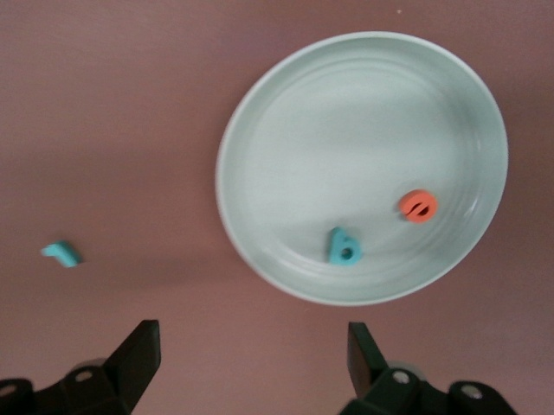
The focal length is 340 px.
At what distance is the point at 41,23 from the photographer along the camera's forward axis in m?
0.22

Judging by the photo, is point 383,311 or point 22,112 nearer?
point 22,112

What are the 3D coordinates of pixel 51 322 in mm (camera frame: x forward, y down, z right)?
(329, 113, -226)

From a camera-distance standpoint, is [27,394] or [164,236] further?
[164,236]

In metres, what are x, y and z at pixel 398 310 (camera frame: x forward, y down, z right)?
(0.306, 0.094, 0.109)

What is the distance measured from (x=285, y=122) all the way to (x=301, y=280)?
0.422ft

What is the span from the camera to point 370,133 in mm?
238

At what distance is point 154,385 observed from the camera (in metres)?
0.36

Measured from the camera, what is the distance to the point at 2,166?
0.865ft

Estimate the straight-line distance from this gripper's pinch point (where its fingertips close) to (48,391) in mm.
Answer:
85

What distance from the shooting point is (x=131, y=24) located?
8.63 inches

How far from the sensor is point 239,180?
24.7cm

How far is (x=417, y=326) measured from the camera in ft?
1.02

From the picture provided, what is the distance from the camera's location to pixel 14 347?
1.132ft

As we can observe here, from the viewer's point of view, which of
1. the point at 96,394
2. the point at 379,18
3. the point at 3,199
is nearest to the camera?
the point at 96,394

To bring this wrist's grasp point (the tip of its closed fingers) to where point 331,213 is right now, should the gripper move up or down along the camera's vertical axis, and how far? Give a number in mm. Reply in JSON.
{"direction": "up", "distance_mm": 56}

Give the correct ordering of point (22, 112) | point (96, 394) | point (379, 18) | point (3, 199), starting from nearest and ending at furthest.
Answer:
point (96, 394) < point (379, 18) < point (22, 112) < point (3, 199)

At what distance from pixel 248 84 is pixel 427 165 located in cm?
14.2

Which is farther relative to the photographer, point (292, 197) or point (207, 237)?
point (207, 237)

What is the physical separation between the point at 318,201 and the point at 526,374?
11.19 inches

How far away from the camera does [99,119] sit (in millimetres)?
246

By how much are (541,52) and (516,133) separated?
0.172 ft

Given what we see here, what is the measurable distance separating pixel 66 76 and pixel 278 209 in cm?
17.9

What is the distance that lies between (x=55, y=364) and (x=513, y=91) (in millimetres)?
485

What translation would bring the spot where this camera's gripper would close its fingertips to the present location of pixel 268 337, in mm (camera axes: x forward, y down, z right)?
(162, 66, 1)

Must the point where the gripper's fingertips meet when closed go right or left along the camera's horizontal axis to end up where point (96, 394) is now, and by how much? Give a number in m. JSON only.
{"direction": "left", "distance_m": 0.043}

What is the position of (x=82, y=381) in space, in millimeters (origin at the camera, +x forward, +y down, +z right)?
(102, 53, -61)
